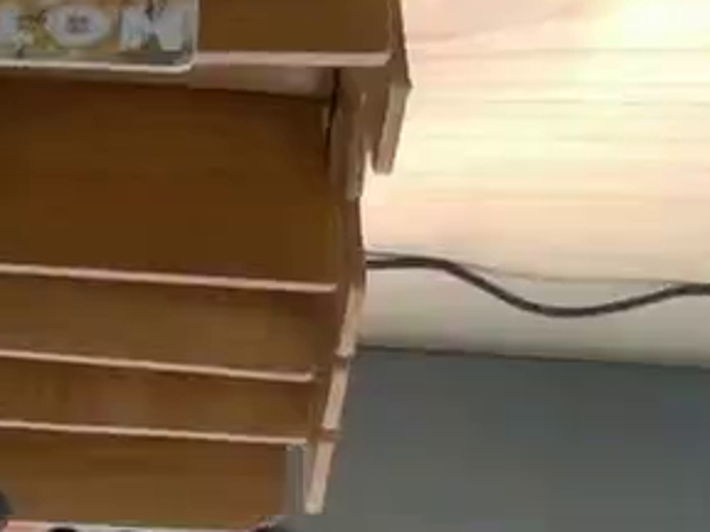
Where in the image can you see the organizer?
[122, 193]

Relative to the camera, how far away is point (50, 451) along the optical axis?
0.910 ft

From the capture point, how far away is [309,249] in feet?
0.806

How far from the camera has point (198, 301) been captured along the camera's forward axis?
10.14 inches

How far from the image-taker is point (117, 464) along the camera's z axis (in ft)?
0.919

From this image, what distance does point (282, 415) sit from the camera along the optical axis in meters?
0.272

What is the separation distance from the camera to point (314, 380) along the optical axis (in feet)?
0.885
